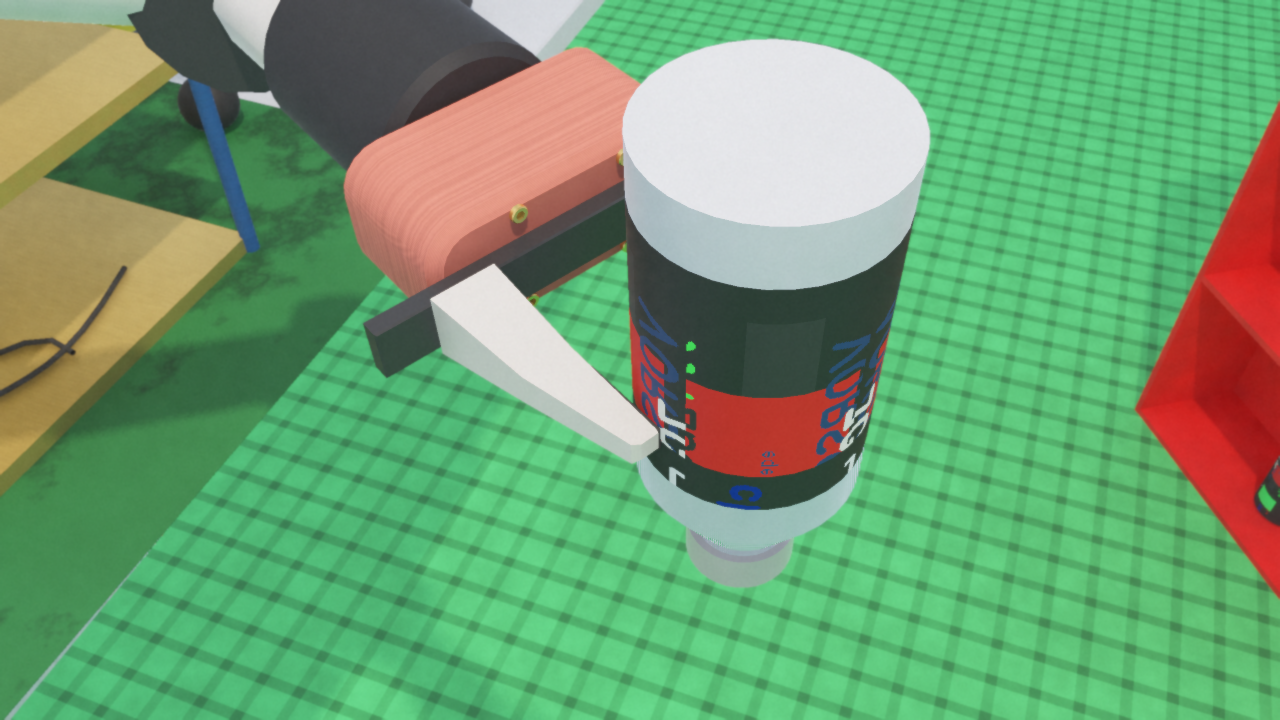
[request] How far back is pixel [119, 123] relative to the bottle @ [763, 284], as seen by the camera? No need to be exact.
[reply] 69 centimetres
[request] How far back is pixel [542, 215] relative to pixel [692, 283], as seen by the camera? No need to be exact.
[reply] 8 centimetres
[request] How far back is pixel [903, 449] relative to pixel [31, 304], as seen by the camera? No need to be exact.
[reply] 102 centimetres
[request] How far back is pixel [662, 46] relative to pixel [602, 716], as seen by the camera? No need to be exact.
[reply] 119 centimetres
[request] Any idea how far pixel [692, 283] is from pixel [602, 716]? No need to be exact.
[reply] 131 centimetres
